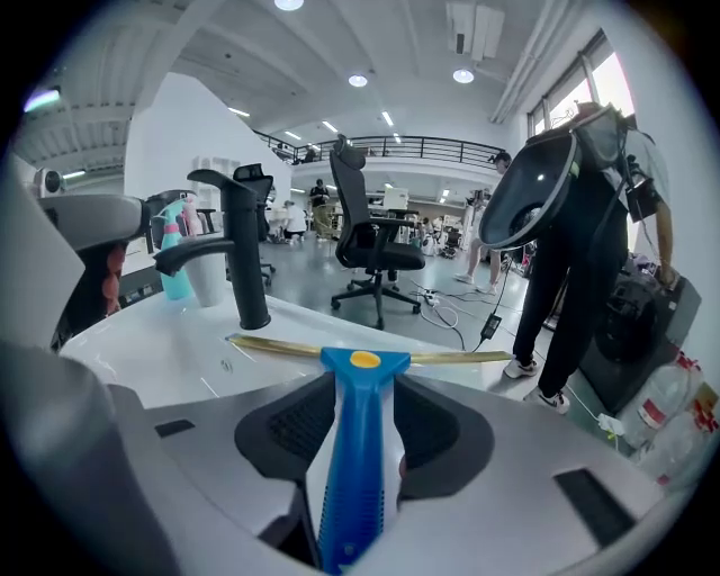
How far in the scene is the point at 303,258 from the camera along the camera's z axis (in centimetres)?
265.3

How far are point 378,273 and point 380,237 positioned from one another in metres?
0.45

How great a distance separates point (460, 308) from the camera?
57.72 inches

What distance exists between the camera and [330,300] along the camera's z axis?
1414 mm

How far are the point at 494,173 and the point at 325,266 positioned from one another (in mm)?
6024

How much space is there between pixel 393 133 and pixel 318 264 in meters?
5.96

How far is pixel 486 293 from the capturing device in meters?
1.91

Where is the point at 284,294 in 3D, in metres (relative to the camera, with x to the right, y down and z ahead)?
(-0.726, 0.046, 1.452)

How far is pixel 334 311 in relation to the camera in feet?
4.16

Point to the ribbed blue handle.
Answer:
(353, 450)

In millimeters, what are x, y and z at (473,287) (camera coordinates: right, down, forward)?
(1452, -22, 2055)

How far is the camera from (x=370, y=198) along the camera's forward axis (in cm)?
620.5

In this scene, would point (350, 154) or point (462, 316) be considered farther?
point (462, 316)

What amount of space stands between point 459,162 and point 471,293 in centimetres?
509.7

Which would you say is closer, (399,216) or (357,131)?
(399,216)

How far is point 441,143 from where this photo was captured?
433.7 centimetres

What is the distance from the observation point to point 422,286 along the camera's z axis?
6.199 feet
